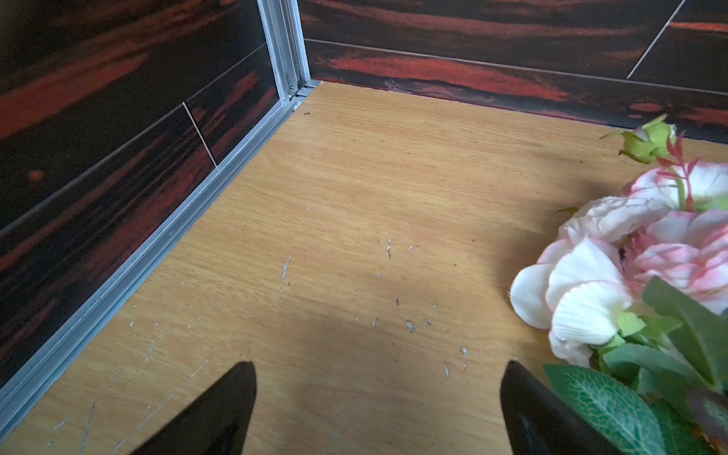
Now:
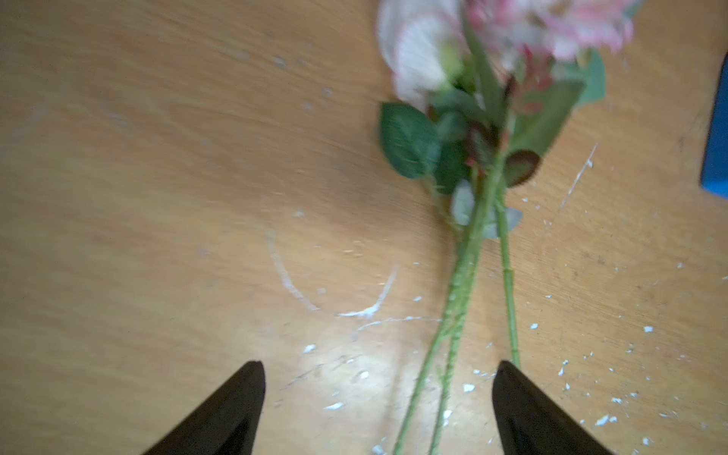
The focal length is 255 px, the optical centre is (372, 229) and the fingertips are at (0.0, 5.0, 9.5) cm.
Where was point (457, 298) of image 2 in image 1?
out of view
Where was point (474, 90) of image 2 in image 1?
[659, 345]
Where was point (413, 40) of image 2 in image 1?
[573, 304]
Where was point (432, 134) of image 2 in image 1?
[636, 404]
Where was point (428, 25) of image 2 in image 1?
[591, 291]
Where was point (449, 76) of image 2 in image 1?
[620, 331]
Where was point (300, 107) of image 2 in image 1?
[437, 373]
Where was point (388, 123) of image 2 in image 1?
[570, 393]
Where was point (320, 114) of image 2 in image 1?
[463, 379]
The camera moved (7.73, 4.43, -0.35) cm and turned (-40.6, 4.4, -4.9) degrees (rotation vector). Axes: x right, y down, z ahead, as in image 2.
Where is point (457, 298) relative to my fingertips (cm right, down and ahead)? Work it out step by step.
Match in image 1: out of view, so can't triangulate
Depth by eye ≈ 19.1 cm
Right of the camera ≈ 6.4 cm
Down from the camera ≈ 4.9 cm
From the fingertips = (right, down, depth) − fingertips = (6.4, 4.9, 19.1) − (0.0, 5.0, 9.5) = (6.4, -0.1, 9.6) cm
Between the fingers? no
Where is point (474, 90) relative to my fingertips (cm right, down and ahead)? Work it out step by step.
Match in image 1: (659, 345)
Lens distortion: small
Corrected for the turn = (659, 345) rotated by (40.6, -4.4, 4.9) degrees = (598, 174)
Shift in x = 598 − 474 = 124 px
Pixels from centre = 598 − 372 = 226 px
Depth = (focal length × move right − pixels from centre × move ahead) ÷ shift = (255 × 7.73 − 226 × (-0.35)) ÷ 124 = (1971.15 − (-79.1)) ÷ 124 = 2050.25 ÷ 124 = 16.5 cm
Right of the camera ≈ 6.6 cm
Down from the camera ≈ -8.4 cm
From the fingertips = (right, down, depth) − fingertips = (6.6, -8.4, 16.5) − (0.0, 5.0, 9.5) = (6.6, -13.4, 7.0) cm
Between the fingers? no
